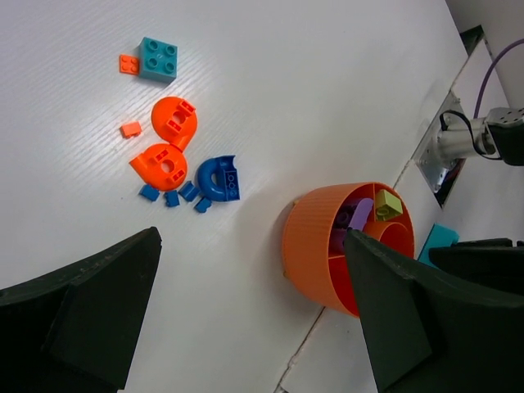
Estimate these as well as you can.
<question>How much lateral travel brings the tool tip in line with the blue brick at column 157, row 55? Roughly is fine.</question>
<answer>9 centimeters to the left</answer>
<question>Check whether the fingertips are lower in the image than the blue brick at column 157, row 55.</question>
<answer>yes</answer>
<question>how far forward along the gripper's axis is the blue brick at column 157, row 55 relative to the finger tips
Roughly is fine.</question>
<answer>about 21 centimeters</answer>
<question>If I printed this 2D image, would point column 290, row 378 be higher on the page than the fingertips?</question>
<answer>no</answer>
